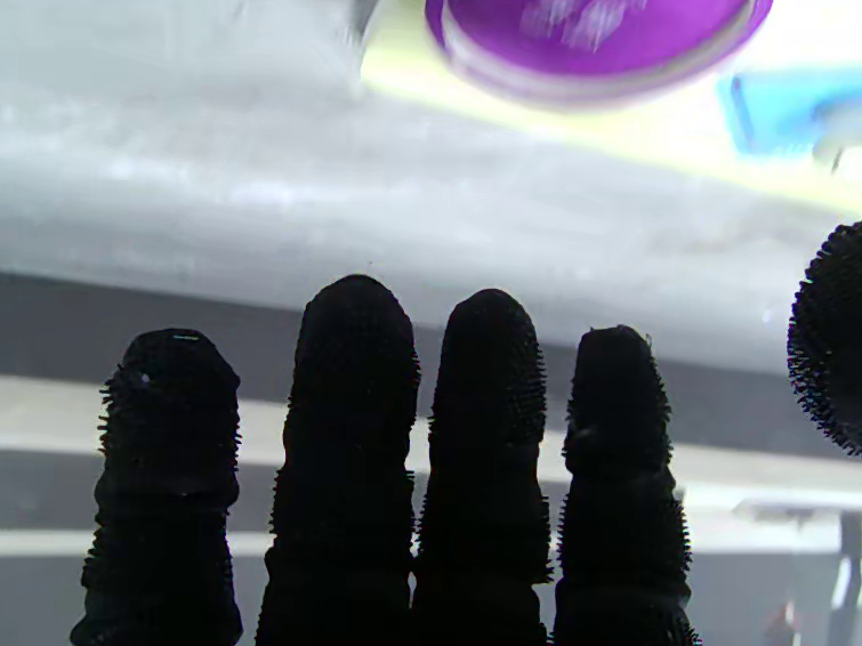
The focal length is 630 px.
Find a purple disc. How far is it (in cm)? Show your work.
Position in the image: (580, 9)
Edge pixels: (428, 19), (763, 19)
Span in the image = 763 - 428 = 335 px
True span: about 5.0 cm
Distance = focal length * true span / span in the image = 630 * 5.0 / 335 = 9.4 cm
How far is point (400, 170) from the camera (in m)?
0.168
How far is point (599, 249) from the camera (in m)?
0.233
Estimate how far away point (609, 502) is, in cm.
10.1
